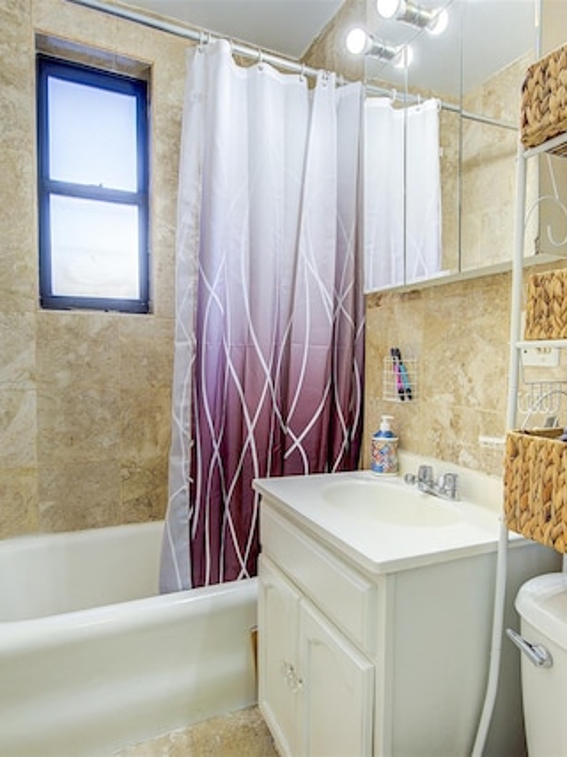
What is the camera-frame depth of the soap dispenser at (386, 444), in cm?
145.8
